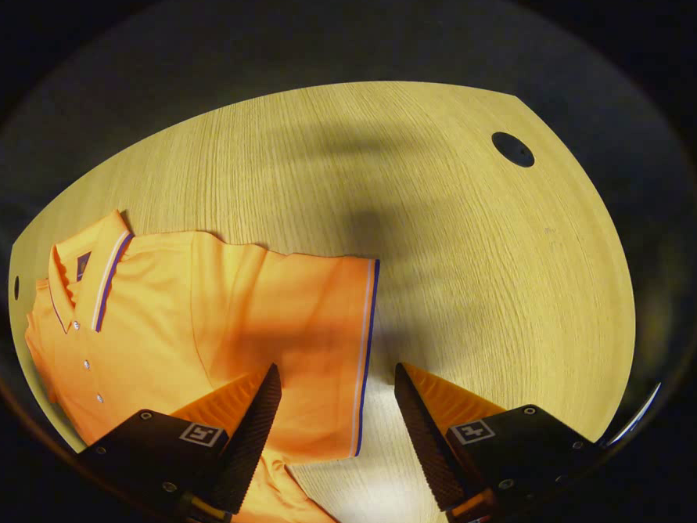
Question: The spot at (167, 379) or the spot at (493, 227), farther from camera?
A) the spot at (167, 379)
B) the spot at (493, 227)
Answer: B) the spot at (493, 227)

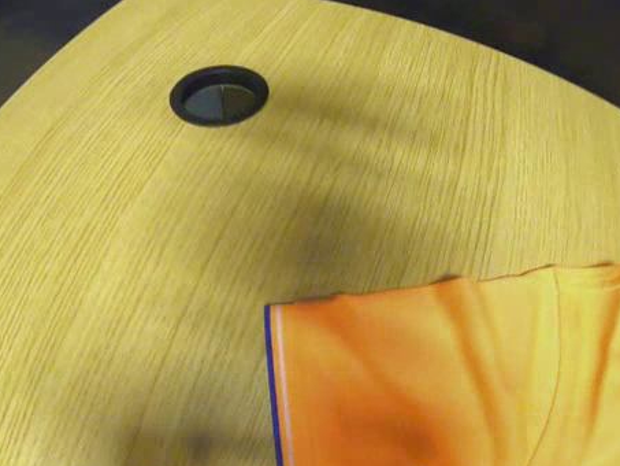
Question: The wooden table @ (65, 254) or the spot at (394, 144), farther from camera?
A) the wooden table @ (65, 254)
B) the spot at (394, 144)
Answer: B) the spot at (394, 144)

